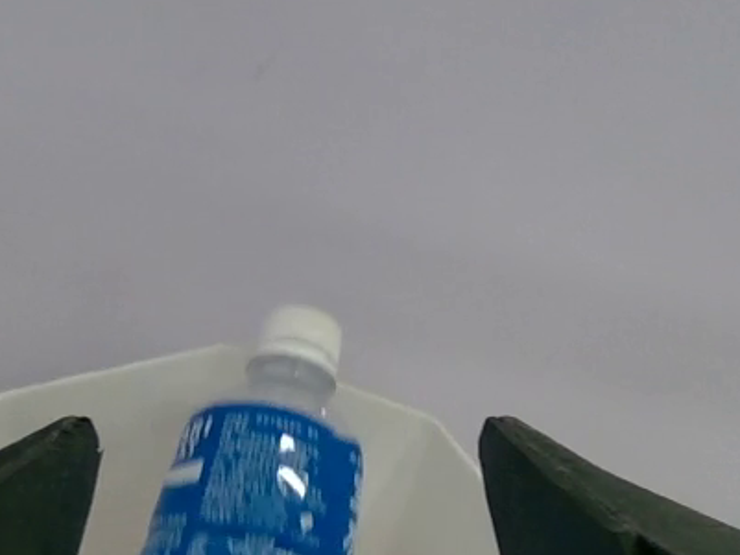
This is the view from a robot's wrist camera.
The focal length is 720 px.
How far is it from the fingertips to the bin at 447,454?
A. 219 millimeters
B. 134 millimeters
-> B. 134 millimeters
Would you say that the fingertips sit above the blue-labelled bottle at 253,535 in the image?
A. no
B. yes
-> B. yes
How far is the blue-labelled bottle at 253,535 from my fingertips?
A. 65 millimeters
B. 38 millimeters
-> A. 65 millimeters
